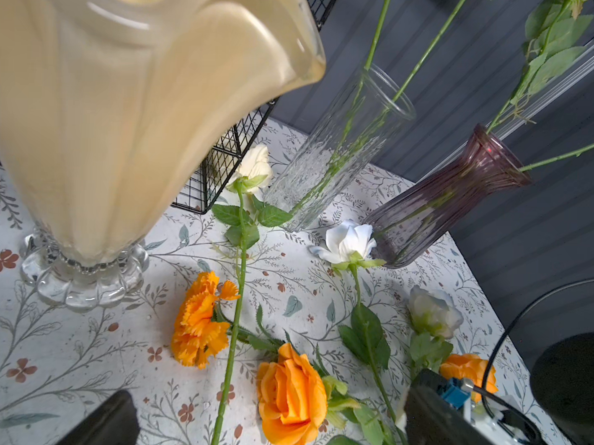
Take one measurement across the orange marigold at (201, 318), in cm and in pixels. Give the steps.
Physical span ≈ 4.3 cm
Endpoints: (178, 313), (229, 326)
Span in pixels = √((229 − 178)² + (326 − 313)²) = 53 px
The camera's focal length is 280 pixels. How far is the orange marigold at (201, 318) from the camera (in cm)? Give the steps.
Distance from the camera = focal length × physical span / span in pixels = 280 × 4.3 / 53 = 22.7 cm
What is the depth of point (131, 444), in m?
0.093
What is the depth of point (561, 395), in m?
0.161
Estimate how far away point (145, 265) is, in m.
0.261
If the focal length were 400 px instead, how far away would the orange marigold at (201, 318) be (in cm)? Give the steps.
Distance from the camera = focal length × physical span / span in pixels = 400 × 4.3 / 53 = 32.5 cm
